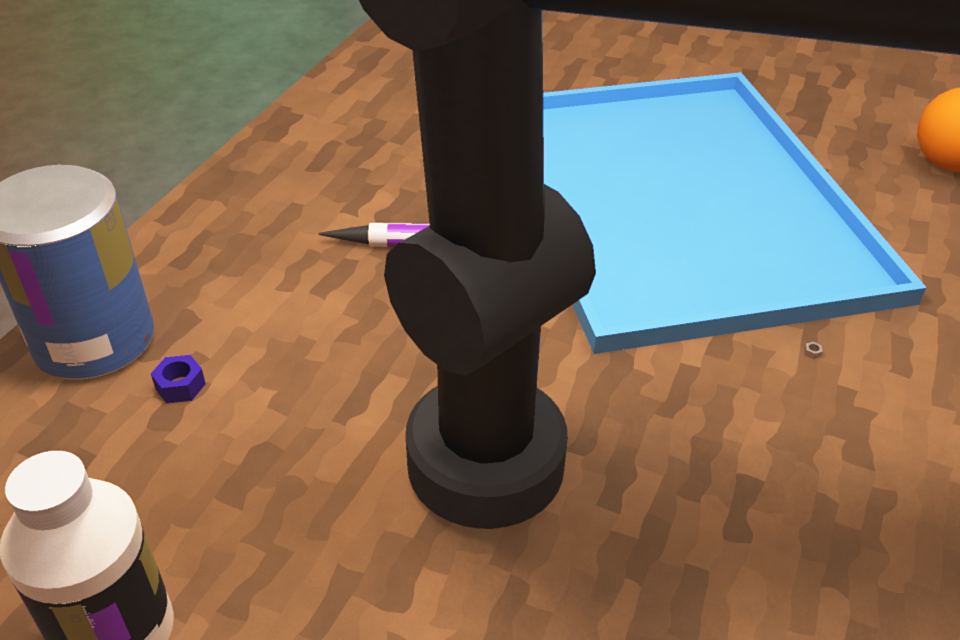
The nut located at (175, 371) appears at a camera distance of 23.0 inches.
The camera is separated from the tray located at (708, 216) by 28.0 inches.
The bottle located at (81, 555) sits 15.5 inches from the camera.
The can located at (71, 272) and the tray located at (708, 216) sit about 17.0 inches from each other.
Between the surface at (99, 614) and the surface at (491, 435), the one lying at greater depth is the surface at (491, 435).
